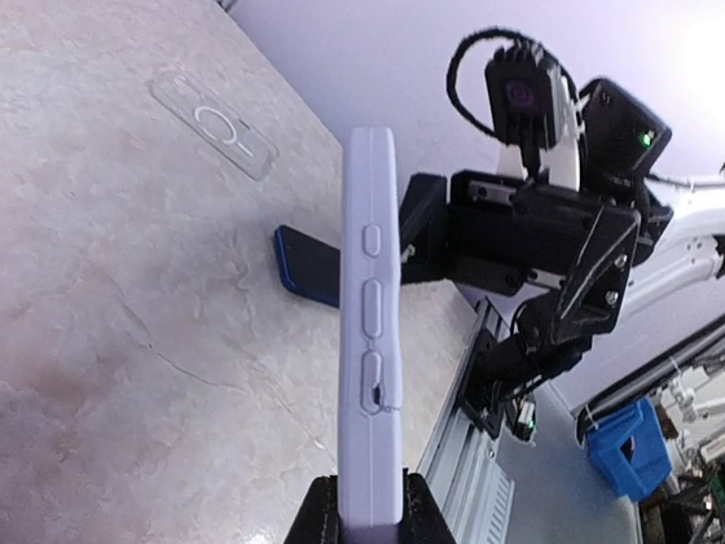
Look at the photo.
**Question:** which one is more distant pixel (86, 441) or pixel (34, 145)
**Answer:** pixel (34, 145)

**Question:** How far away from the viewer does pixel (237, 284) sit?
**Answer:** 33.7 centimetres

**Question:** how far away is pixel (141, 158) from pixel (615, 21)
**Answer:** 67.2 centimetres

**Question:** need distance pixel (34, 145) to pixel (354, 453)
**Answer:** 31.2 centimetres

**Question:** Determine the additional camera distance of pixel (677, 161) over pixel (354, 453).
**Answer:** 50.6 centimetres

